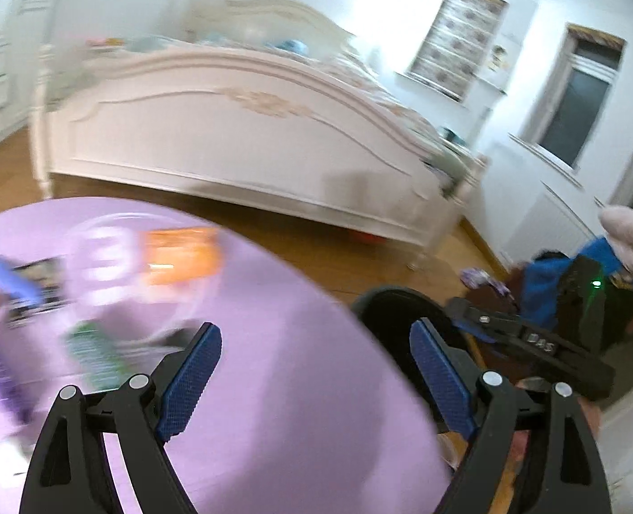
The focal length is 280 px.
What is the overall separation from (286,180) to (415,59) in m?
2.446

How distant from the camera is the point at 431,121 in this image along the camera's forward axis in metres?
2.350

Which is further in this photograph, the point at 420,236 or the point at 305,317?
the point at 420,236

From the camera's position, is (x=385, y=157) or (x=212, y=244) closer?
(x=212, y=244)

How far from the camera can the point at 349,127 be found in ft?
2.918

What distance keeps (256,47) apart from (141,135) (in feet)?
5.323

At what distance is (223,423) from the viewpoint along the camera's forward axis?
148 mm

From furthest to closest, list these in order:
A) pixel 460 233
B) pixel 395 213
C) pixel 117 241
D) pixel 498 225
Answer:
pixel 460 233, pixel 498 225, pixel 395 213, pixel 117 241

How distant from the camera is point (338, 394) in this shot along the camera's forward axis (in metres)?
0.189

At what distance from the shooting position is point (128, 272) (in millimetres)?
195

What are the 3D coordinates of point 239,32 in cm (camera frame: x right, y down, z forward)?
(-75.5, -218.3, 196.7)

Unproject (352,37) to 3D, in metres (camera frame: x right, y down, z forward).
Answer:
(0.367, -2.217, 2.142)

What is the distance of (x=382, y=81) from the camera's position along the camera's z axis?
8.243 ft

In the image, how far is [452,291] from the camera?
4.660 feet

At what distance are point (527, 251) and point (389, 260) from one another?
1.089 meters

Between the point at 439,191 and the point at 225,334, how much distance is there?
3.828 ft

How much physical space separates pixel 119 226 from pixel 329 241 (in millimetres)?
1148

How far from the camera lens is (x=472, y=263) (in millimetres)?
1814

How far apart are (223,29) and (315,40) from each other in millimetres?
932

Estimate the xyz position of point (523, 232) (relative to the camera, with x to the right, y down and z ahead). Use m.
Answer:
(1.473, -0.167, 1.570)

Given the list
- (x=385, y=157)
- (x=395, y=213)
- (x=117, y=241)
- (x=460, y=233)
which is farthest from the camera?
(x=460, y=233)

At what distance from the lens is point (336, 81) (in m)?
0.744

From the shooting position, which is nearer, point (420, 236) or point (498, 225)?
point (420, 236)
